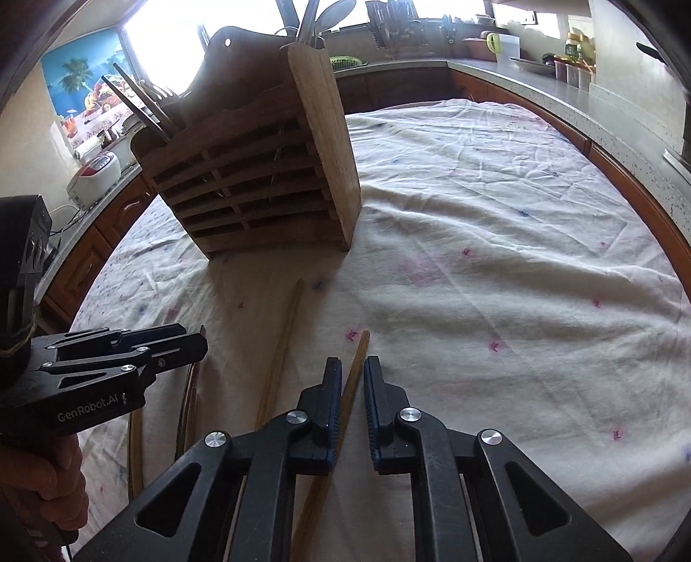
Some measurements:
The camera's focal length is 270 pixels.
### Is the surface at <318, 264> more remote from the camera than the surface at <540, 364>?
Yep

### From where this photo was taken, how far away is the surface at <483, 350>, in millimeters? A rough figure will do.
117 mm

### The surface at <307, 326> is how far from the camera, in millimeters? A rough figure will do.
150 mm

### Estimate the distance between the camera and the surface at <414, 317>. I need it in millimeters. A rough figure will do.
138 mm

